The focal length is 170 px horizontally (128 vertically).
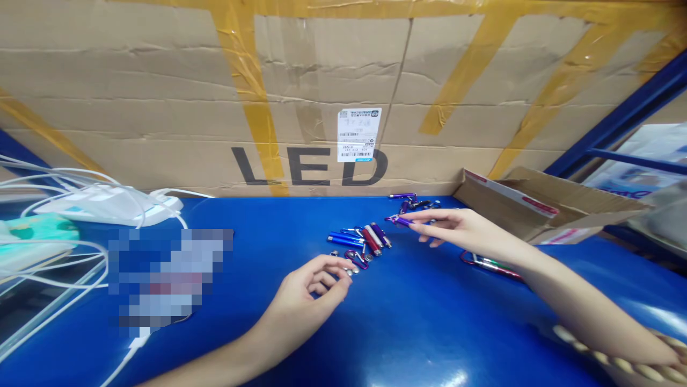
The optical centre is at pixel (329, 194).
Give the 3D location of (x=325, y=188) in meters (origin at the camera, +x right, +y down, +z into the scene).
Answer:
(-0.011, -0.019, 0.427)

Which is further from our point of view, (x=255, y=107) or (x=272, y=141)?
(x=272, y=141)

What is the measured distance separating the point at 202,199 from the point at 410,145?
0.528 metres

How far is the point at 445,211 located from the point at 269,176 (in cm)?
35.3

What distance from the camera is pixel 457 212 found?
0.705 ft

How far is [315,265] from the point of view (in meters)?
0.191

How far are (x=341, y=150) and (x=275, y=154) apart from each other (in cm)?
14.0

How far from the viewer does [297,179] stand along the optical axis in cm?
40.4

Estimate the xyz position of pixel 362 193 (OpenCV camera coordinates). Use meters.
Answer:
(0.084, -0.003, 0.440)

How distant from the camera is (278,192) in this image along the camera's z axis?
0.437 m

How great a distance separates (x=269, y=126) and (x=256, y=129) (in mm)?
29

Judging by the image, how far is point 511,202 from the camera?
0.303 m

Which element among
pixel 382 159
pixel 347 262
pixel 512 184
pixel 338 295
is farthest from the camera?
pixel 512 184

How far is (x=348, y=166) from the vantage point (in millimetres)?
382

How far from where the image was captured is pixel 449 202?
42.8 centimetres

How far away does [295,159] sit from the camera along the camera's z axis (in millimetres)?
368

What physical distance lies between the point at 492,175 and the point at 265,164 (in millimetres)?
546

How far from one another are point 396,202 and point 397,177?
0.090 metres

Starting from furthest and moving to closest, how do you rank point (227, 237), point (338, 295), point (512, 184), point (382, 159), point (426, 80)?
point (512, 184), point (382, 159), point (227, 237), point (426, 80), point (338, 295)

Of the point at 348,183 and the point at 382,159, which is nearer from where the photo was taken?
the point at 382,159

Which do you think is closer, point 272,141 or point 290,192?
point 272,141

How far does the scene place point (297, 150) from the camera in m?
0.352

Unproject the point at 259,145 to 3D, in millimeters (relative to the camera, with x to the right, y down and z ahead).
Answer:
(-142, -129, 342)
